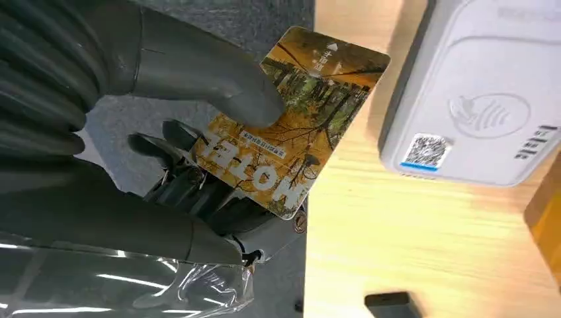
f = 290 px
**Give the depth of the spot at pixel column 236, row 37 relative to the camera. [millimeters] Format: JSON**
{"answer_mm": 866}

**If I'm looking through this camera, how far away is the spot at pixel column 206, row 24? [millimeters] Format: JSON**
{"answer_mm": 859}

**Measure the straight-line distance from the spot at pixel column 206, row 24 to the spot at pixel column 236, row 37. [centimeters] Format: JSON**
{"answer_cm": 9.6}

